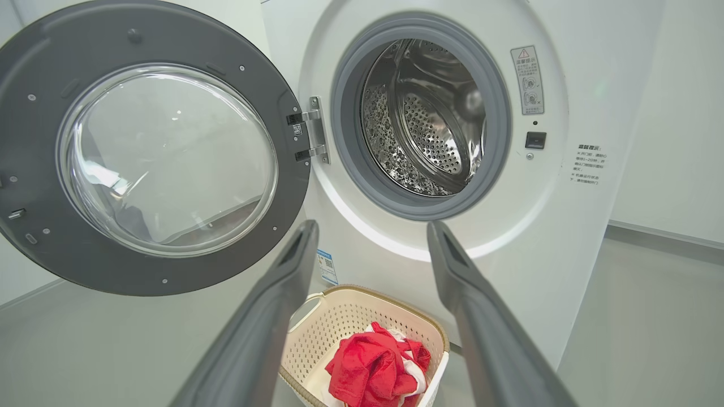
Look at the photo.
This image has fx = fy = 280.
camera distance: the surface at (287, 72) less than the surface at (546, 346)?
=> no
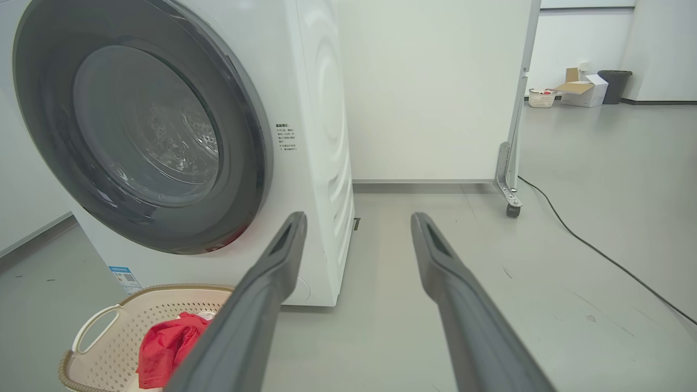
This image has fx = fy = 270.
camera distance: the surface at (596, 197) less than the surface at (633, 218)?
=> no
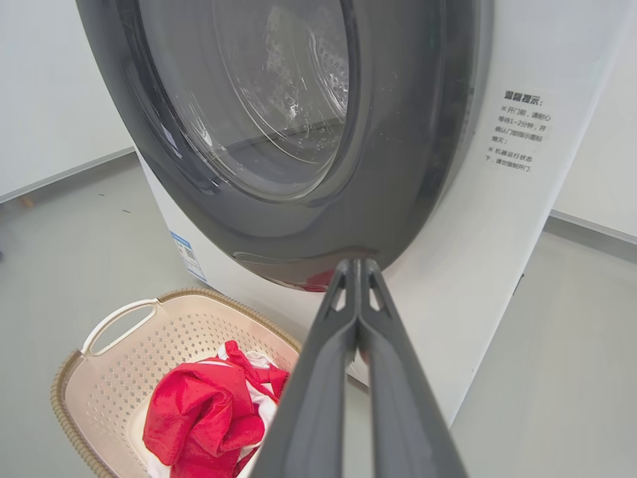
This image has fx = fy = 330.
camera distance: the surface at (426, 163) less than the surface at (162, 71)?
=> yes
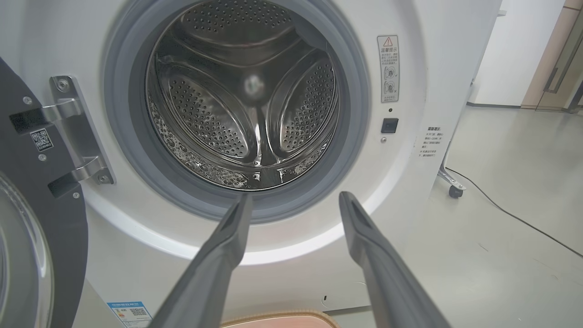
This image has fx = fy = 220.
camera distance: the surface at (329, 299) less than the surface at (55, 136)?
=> no
